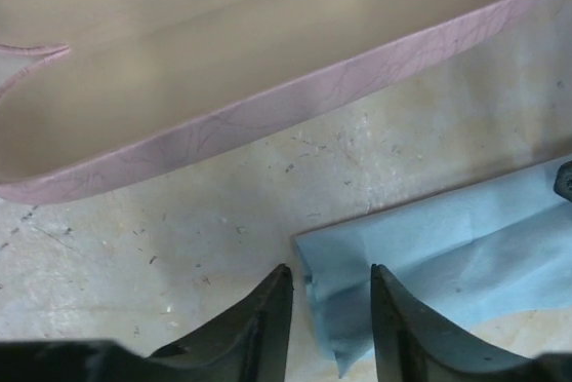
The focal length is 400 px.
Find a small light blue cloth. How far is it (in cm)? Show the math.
Pixel: (499, 247)
Opposite edges: (441, 195), (480, 321)
Span in pixels = √((480 - 441)² + (321 - 195)²) = 132 px
Physical span ≈ 5.7 cm
Distance from the camera = focal length · physical span / span in pixels = 400 · 5.7 / 132 = 17.3 cm
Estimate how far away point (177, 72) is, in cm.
13.4
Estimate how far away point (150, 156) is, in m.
0.090
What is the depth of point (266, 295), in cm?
11.1
